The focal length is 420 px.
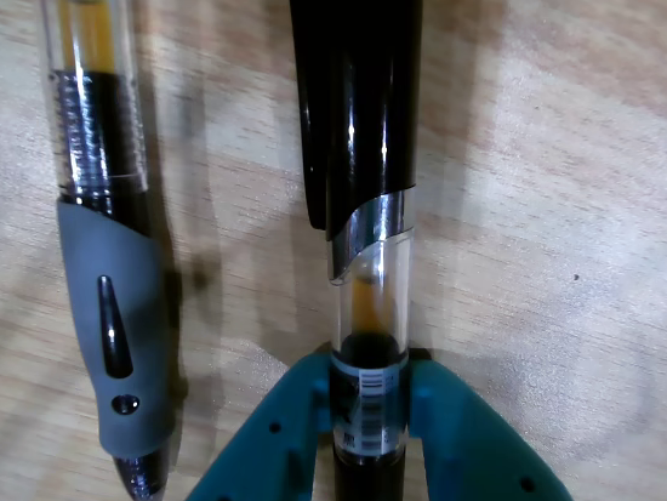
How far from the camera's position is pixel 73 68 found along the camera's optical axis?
85mm

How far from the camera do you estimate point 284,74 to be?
10.1 centimetres

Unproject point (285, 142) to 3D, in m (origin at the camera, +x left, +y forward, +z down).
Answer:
(0.012, 0.107, -0.027)

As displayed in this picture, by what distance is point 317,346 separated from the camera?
13.1 centimetres

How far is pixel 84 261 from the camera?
0.311 ft

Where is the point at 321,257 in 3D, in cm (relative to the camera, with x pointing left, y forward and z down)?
(0.3, 12.0, 0.2)

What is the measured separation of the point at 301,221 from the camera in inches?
4.54

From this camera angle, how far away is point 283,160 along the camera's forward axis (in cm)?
10.9

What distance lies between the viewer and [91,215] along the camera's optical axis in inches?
3.66

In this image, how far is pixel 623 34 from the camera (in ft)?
0.333

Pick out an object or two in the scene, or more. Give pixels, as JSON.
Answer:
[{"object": "grey rubber sleeve", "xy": [109, 314]}, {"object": "capped pen", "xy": [364, 168]}]
